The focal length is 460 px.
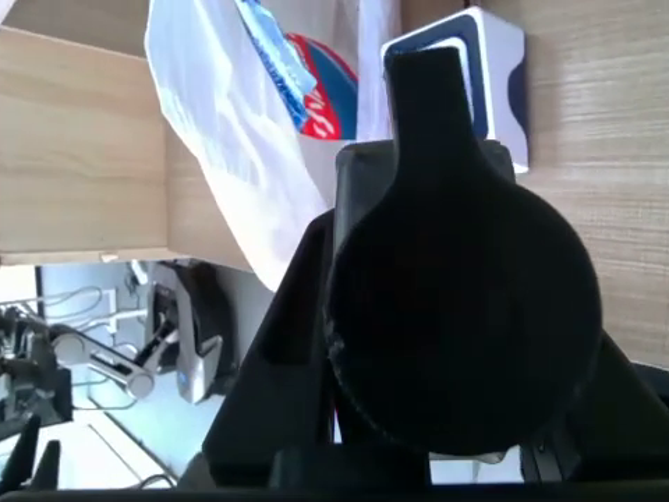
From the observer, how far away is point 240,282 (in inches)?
76.30

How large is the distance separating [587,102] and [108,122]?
2.360 ft

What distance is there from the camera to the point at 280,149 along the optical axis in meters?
0.443

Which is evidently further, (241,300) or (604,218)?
(241,300)

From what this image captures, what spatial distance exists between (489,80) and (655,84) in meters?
0.103

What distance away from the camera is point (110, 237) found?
790 mm

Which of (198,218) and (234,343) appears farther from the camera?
(234,343)

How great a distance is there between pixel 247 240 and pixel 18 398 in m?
1.449

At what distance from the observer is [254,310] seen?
6.136 feet

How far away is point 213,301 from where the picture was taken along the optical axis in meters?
1.917

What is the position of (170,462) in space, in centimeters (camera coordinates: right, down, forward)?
(-89.7, 116.5, 258.0)

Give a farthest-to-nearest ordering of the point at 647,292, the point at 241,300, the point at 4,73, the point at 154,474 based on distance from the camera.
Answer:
1. the point at 154,474
2. the point at 241,300
3. the point at 4,73
4. the point at 647,292

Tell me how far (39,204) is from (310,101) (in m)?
0.566

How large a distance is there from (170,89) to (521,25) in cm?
28.3

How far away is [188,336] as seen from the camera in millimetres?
1881

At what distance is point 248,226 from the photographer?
0.417m

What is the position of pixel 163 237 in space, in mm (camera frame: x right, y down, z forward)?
(-305, -24, 845)

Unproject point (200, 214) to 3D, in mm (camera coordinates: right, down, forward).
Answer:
(-209, -58, 733)

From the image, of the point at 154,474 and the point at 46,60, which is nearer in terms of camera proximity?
the point at 46,60

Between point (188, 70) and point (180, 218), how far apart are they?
44.0 centimetres

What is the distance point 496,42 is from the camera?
31.1 centimetres

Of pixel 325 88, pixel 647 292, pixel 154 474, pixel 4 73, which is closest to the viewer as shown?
pixel 647 292

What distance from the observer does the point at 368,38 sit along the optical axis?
371mm
